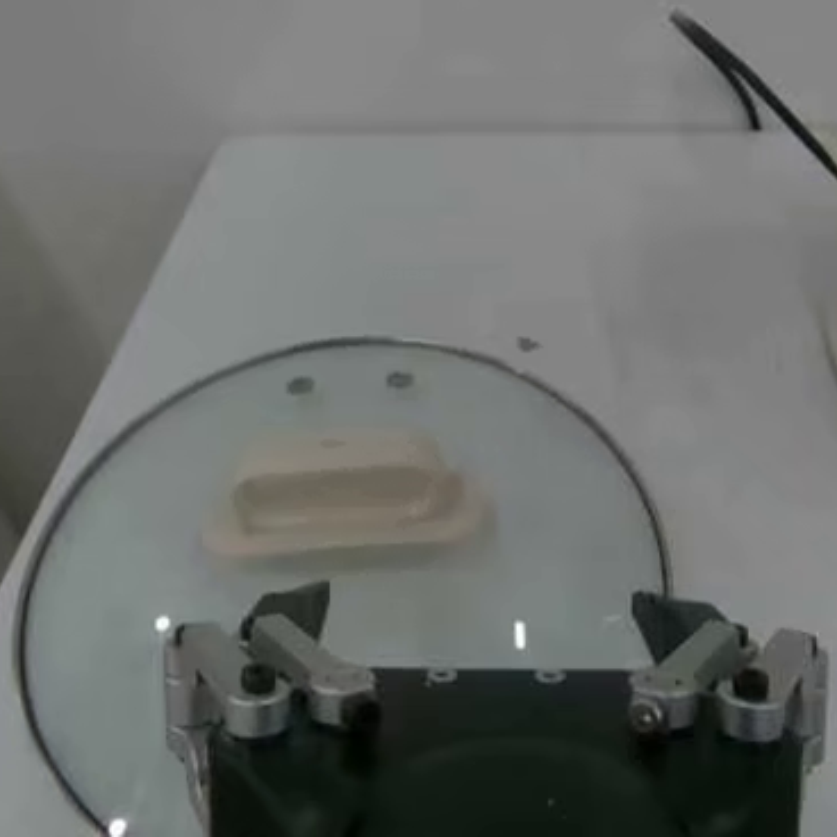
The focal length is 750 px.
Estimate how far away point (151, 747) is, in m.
0.279
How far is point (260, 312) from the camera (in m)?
0.465
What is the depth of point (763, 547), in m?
0.344
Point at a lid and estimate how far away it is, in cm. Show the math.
Position in the image: (471, 521)
Edge pixels: (18, 674), (616, 449)
Span in the image = sqrt((616 - 18)**2 + (674 - 449)**2) = 639 px
True span ~ 28.6 cm
Distance from the camera = focal length * true span / span in the image = 750 * 28.6 / 639 = 33.6 cm
